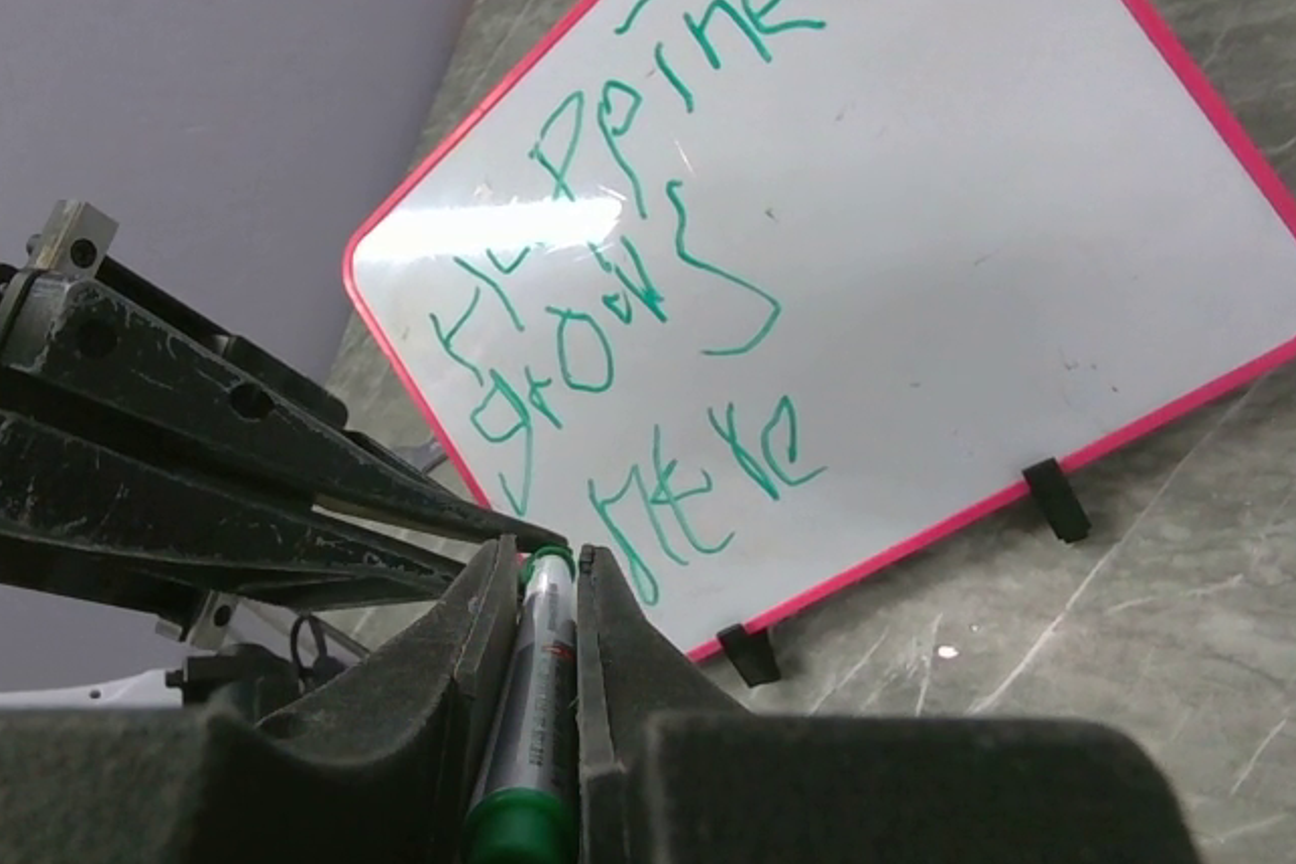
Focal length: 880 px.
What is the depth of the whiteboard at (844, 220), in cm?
36.8
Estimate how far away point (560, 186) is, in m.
0.406
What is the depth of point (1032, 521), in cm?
36.7
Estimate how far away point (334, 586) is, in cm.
21.7
